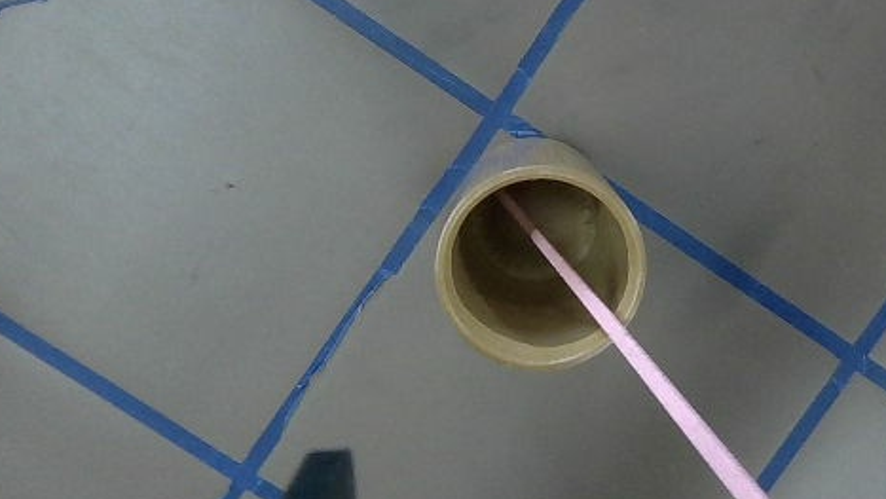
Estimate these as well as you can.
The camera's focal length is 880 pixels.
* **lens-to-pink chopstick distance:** 27.5cm
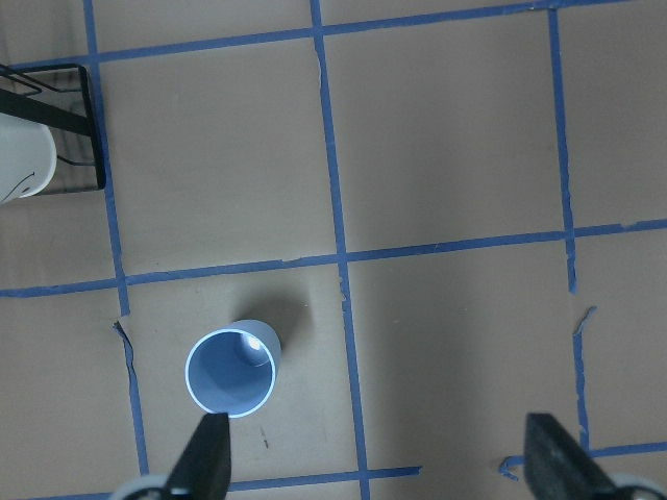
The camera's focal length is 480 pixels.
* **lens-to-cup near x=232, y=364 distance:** 51.0cm
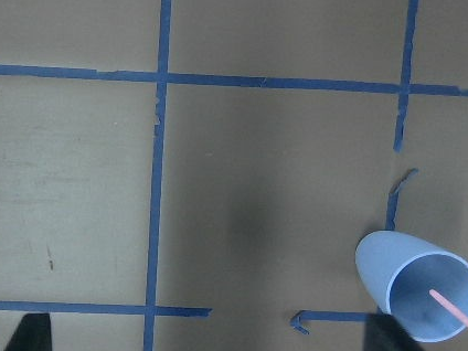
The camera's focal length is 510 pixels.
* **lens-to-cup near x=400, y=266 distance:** 42.4cm
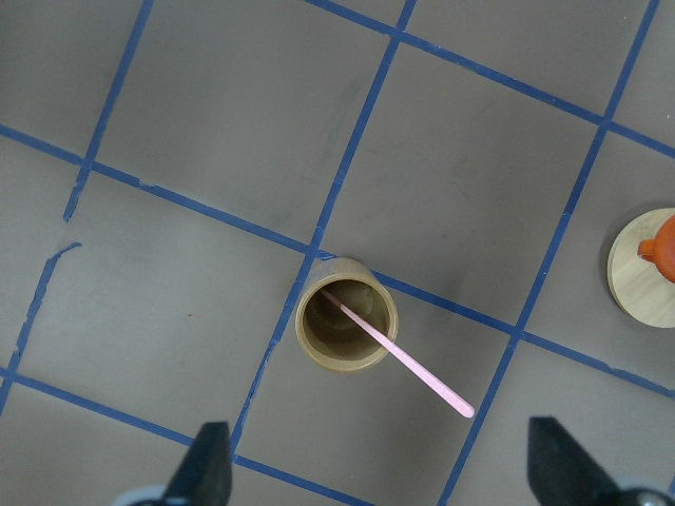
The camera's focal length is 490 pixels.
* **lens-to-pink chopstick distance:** 33.6cm
